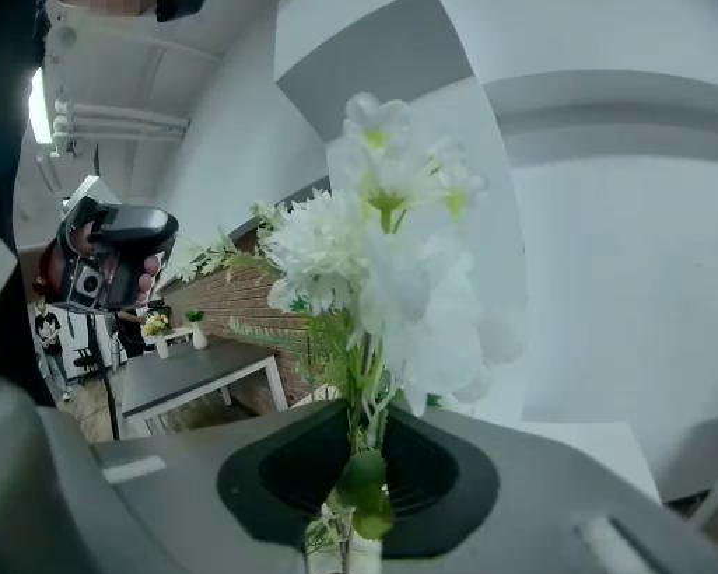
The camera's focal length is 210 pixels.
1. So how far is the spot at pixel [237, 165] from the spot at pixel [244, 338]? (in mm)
1085mm
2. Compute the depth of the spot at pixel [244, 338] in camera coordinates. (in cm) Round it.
136cm
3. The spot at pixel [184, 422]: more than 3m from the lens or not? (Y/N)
N
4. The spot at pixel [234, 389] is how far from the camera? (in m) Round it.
1.59m
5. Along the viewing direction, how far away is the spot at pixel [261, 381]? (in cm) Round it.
124cm
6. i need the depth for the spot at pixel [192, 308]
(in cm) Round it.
209cm
